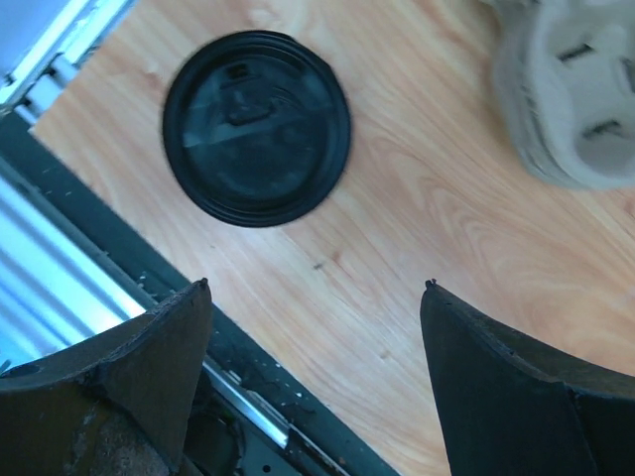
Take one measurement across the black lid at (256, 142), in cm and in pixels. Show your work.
Physical size ≈ 9.3 cm
Edge pixels: (256, 31), (256, 226)
Apparent size = 226 - 31 = 195 px
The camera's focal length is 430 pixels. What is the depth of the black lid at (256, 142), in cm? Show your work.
Depth = focal length × physical size / apparent size = 430 × 9.3 / 195 = 20.5 cm
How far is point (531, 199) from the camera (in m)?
0.298
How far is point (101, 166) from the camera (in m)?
0.301
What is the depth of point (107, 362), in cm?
7.9
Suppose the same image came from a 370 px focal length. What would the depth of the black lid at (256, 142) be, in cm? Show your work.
Depth = focal length × physical size / apparent size = 370 × 9.3 / 195 = 17.6 cm
